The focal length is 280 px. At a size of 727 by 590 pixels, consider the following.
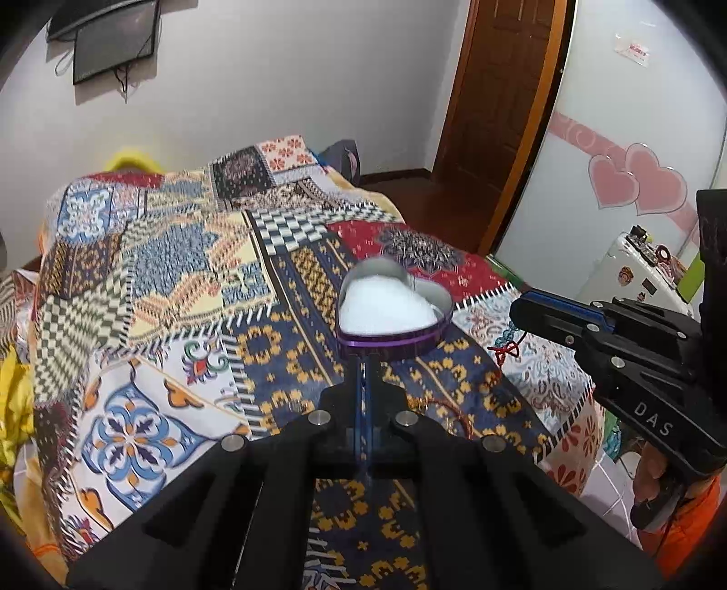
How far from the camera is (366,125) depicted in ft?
4.997

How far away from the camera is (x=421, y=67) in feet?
4.540

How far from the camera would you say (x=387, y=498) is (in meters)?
0.138

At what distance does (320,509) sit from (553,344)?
0.849ft

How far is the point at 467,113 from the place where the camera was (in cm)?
156.8

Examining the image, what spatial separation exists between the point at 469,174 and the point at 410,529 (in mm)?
2077

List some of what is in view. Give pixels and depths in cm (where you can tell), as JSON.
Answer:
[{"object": "beaded bracelet", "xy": [511, 346]}, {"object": "patchwork quilt", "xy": [191, 253], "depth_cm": 28.0}, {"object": "gold chain", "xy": [436, 409]}, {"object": "heart-shaped tin", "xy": [393, 317], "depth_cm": 23.0}, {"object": "bed", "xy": [159, 281], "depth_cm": 25.2}]

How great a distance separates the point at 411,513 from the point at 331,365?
0.128 m

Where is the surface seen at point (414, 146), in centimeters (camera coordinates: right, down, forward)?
(37.5, -110.9, 188.1)

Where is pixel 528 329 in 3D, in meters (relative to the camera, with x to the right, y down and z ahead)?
(0.086, 0.019, 0.129)

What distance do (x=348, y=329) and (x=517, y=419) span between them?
0.153 m

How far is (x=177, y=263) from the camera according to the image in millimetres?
269

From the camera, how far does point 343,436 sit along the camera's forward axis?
7.3cm

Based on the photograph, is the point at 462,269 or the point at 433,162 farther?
the point at 433,162

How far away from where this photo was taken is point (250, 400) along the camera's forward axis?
0.619 ft

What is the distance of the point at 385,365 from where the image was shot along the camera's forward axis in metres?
0.217

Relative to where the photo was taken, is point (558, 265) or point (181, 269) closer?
point (181, 269)

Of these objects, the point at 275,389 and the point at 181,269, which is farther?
the point at 181,269
